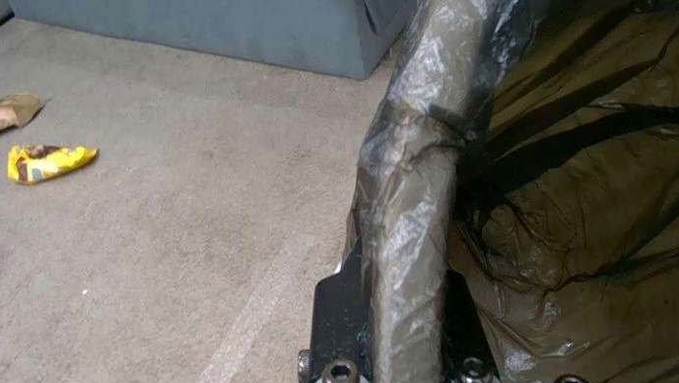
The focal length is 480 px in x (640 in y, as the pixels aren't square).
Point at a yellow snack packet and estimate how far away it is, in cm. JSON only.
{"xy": [38, 163], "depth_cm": 92.9}
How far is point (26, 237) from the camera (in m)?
0.821
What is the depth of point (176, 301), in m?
0.653
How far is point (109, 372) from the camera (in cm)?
60.0
